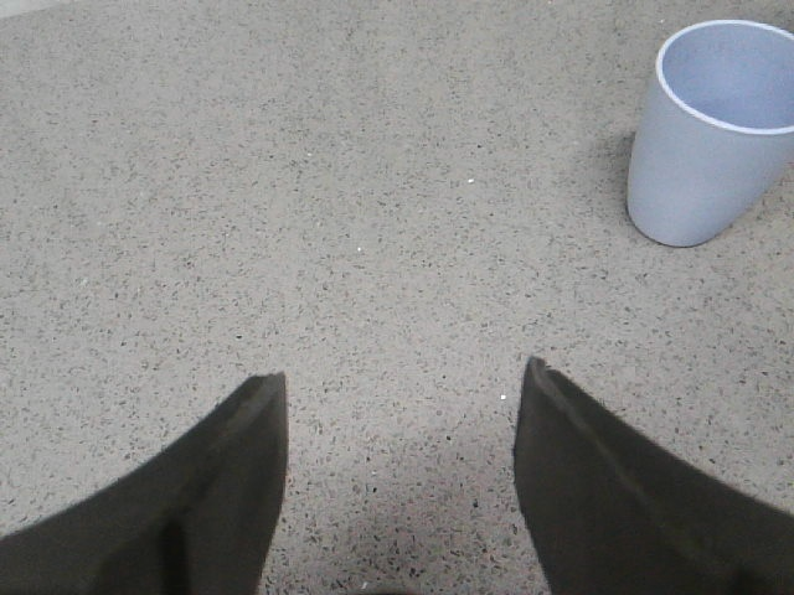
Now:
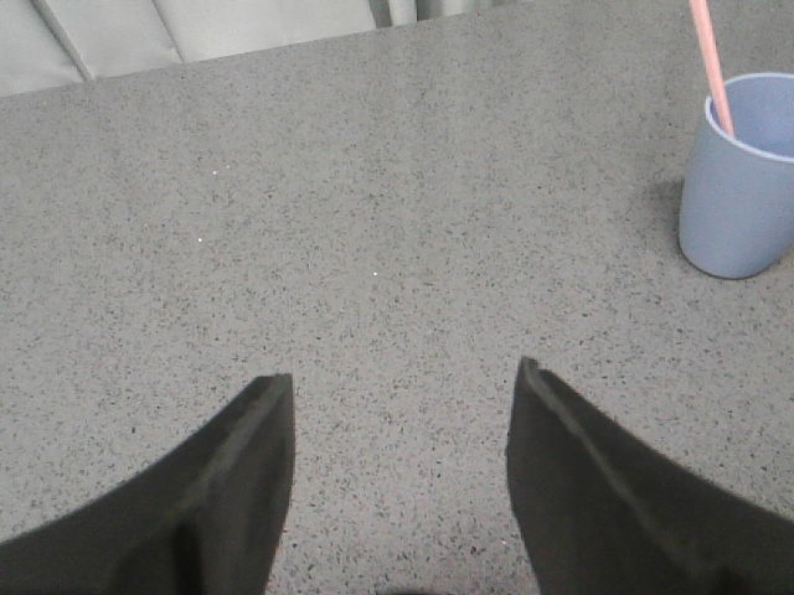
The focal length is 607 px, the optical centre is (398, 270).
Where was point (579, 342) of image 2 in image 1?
[522, 328]
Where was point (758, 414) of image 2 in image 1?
[707, 400]
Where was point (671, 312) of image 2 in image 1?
[618, 289]
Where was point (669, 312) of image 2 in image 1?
[616, 289]
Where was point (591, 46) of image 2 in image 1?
out of view
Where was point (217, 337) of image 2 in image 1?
[123, 341]
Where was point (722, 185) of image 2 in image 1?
[674, 156]
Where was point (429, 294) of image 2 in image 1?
[361, 279]
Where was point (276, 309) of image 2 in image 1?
[189, 304]
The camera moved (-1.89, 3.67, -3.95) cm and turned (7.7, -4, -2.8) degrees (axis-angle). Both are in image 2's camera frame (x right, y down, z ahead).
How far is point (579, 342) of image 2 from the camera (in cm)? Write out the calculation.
Match in image 1: (522, 328)
Lens distortion: small
Corrected for the turn = (522, 328) rotated by (-7.7, 4, 2.8) degrees = (565, 421)
Parallax in y = 421 - 342 = 79 px
Pixels from centre = 421 - 270 = 151 px
Depth = (focal length · move down - pixels from centre · move ahead) / parallax = (607 · 3.67 - 151 · (-3.95)) / 79 = (2227.69 - (-596.45)) / 79 = 2824.14 / 79 = 35.7 cm
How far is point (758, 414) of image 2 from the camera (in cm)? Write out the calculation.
Match in image 1: (707, 400)
Lens distortion: small
Corrected for the turn = (707, 400) rotated by (-7.7, 4, 2.8) degrees = (768, 513)
Parallax in y = 513 - 414 = 99 px
Pixels from centre = 513 - 270 = 243 px
Depth = (focal length · move down - pixels from centre · move ahead) / parallax = (607 · 3.67 - 243 · (-3.95)) / 99 = (2227.69 - (-959.85)) / 99 = 3187.54 / 99 = 32.2 cm
